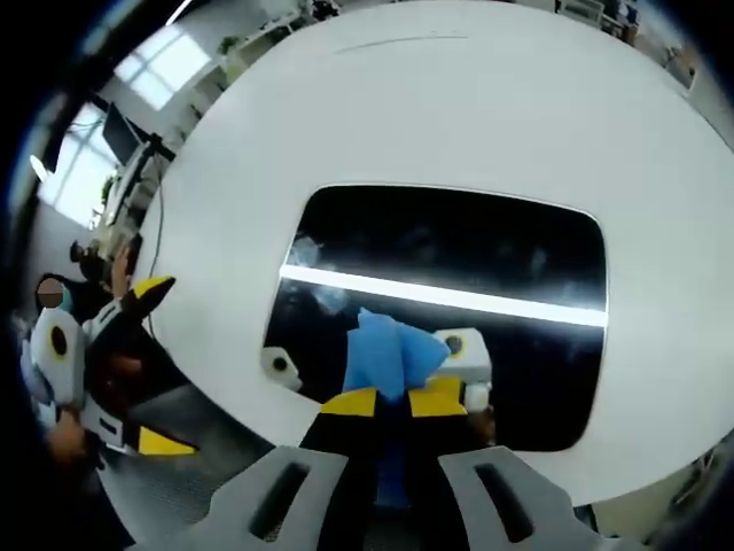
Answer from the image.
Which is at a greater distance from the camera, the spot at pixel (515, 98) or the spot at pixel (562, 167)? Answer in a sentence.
That would be the spot at pixel (515, 98).

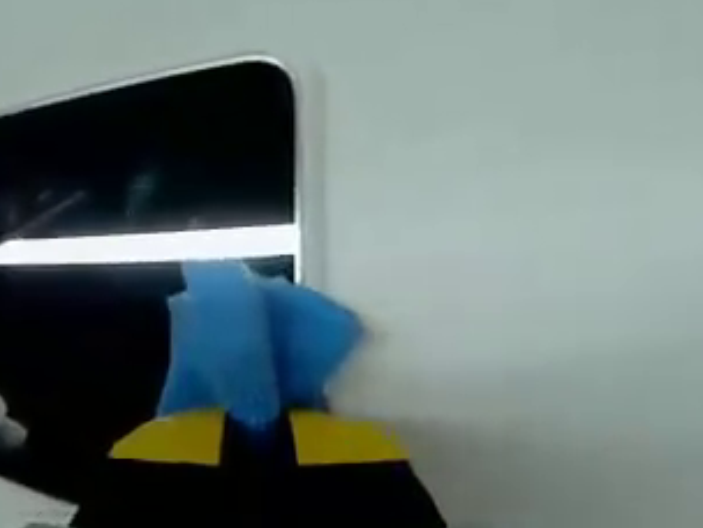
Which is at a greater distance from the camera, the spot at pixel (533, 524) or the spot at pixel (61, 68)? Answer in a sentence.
That would be the spot at pixel (61, 68).

